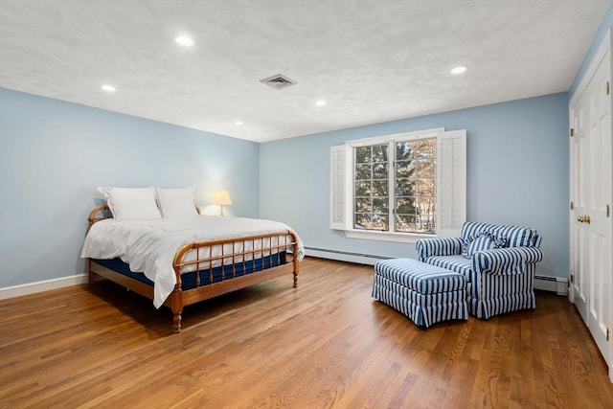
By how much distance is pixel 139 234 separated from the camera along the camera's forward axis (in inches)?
118

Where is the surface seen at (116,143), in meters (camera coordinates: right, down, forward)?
(-2.72, -0.88, 4.22)

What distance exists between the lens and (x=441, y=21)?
2059 mm

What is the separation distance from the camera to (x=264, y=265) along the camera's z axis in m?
3.53

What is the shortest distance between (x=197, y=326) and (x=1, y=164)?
2.97m

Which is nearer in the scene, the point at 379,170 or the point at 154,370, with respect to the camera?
the point at 154,370

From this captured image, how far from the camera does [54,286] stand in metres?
3.71

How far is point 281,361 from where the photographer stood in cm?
209

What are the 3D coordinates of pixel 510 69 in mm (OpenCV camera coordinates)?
(1946, -1285, 2811)

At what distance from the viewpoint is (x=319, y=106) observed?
3.95 meters

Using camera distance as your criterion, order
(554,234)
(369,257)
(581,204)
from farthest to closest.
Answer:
(369,257) → (554,234) → (581,204)

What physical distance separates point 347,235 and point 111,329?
3567 mm

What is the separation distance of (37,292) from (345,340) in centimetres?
373

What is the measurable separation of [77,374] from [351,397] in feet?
5.85

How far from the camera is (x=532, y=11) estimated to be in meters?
1.94

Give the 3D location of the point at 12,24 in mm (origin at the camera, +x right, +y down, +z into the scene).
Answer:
(-2081, -1277, 2094)

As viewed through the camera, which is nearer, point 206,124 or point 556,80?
point 556,80

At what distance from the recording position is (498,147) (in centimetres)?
377

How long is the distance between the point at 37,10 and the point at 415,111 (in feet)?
13.0

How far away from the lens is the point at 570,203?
10.7ft

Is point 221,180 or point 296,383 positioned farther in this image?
point 221,180

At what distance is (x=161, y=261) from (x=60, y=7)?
1.91m

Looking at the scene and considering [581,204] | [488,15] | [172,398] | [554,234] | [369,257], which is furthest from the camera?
[369,257]
